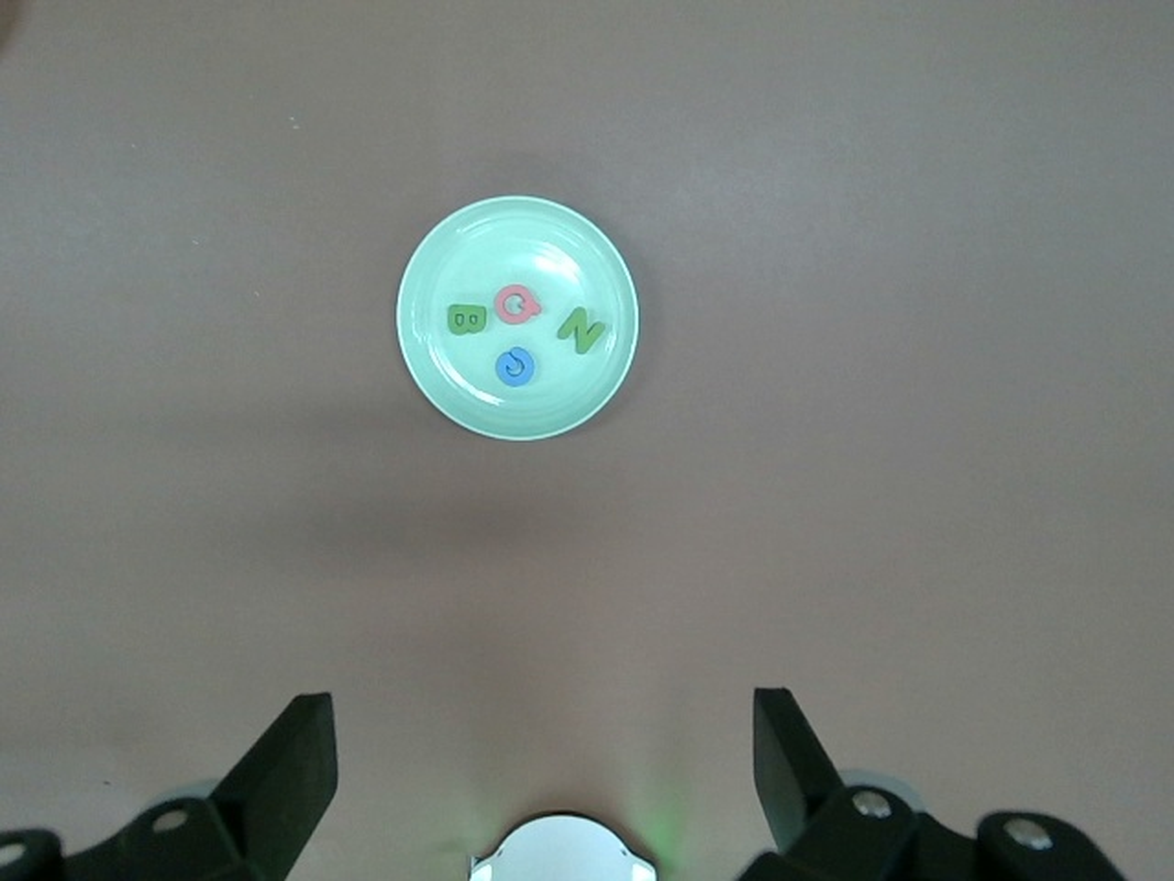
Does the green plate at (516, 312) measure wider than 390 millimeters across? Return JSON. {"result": false}
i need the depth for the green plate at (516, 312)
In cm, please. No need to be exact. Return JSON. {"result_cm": 60}
